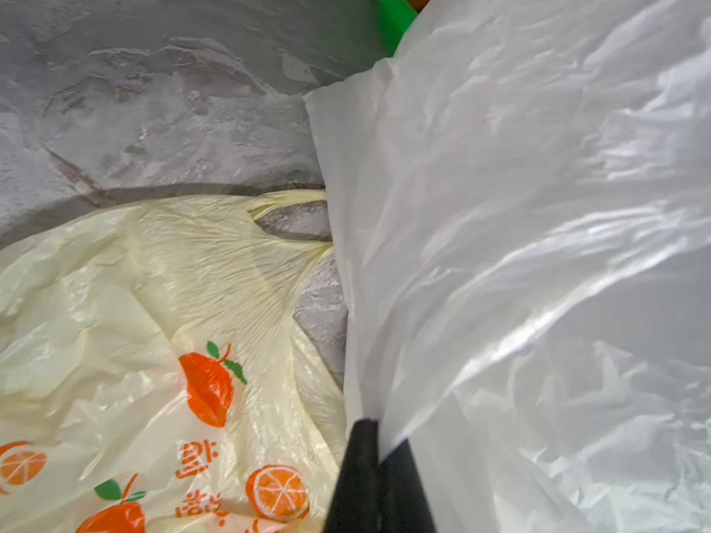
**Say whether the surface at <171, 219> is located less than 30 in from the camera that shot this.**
Yes.

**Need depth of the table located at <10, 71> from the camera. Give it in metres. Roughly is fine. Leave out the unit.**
0.29

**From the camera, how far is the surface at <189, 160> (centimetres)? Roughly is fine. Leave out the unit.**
32

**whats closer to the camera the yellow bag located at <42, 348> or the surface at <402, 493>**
surface at <402, 493>

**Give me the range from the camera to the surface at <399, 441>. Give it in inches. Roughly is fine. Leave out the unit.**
3

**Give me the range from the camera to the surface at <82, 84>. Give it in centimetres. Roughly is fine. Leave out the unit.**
30

